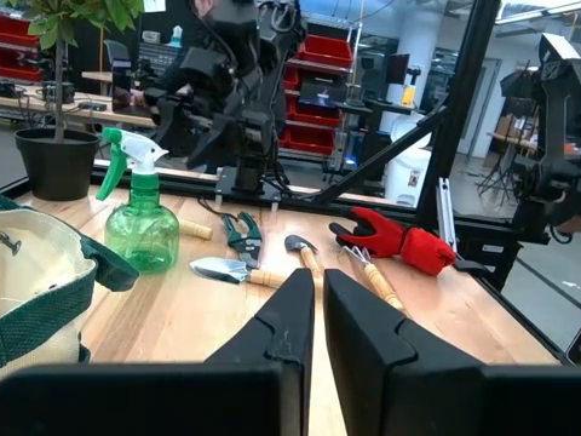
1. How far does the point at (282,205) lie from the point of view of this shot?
roughly 769 mm
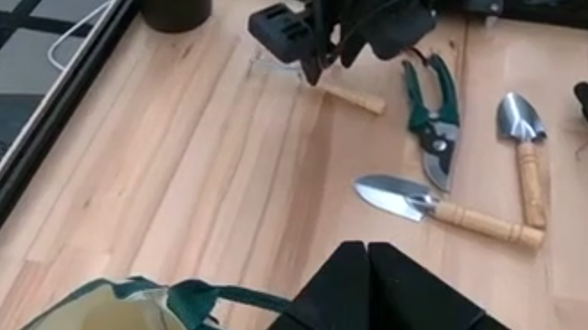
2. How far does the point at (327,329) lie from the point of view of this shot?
roughly 70 mm
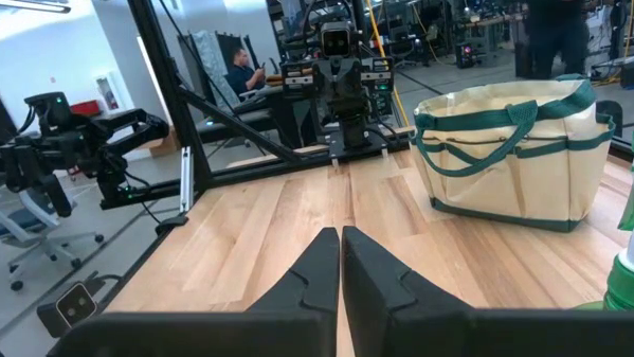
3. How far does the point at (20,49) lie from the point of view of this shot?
roughly 4296 mm
